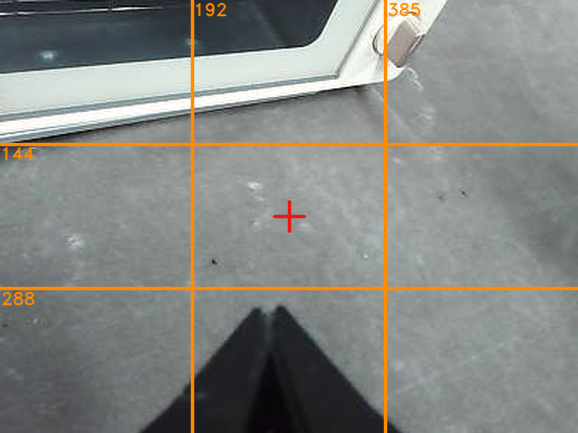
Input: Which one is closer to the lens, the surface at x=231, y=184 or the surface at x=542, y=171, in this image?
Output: Should be the surface at x=231, y=184.
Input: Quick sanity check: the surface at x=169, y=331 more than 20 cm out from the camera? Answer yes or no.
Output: yes
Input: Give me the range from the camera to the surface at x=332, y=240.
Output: 44.5 cm, roughly.
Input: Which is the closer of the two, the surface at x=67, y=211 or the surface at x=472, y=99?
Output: The surface at x=67, y=211.
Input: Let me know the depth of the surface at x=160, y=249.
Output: I'd say 39.4 cm.
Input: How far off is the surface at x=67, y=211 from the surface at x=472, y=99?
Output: Roughly 37.7 cm.
